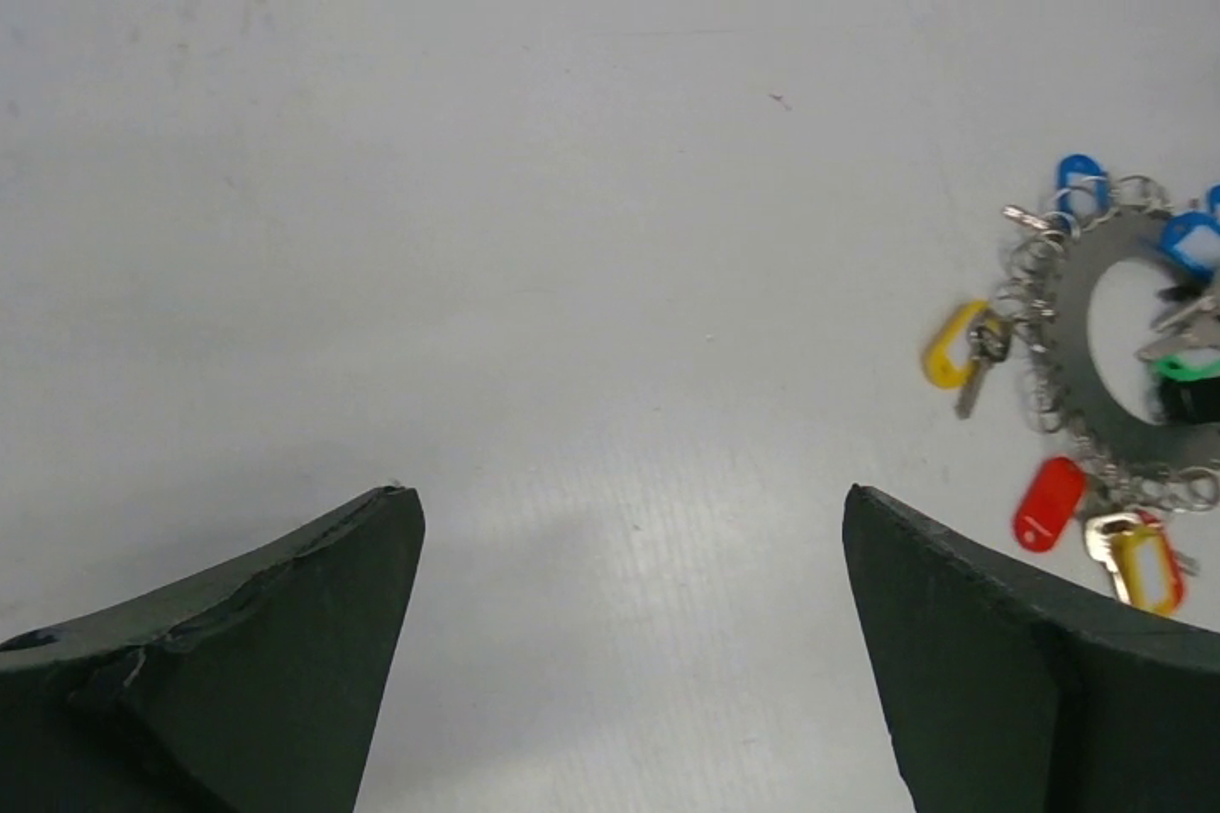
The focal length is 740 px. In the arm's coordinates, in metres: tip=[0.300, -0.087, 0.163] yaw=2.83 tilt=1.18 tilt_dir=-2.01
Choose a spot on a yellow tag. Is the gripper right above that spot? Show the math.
Yellow tag: pixel (946, 373)
Spot straight below the gripper: (526, 560)
Error right in the picture ≈ 0.185 m
Error up in the picture ≈ 0.089 m
Picture right, in the arm's axes = (cos(yaw), sin(yaw)) = (cos(2.83), sin(2.83)) = (-0.952, 0.307)
Picture up, in the arm's axes = (-sin(yaw), cos(yaw)) = (-0.307, -0.952)
Move = error right × picture right + error up × picture up = 0.185 × (-0.952, 0.307) + 0.089 × (-0.307, -0.952) = (-0.203, -0.028) m
Goal = tip + move = (0.300, -0.087) + (-0.203, -0.028) = (0.097, -0.115) m
Distance to move = √((-0.203)² + (-0.028)²) = 0.205 m
Lined up (within 0.02 m)? 0.205 ≥ 0.02, so no
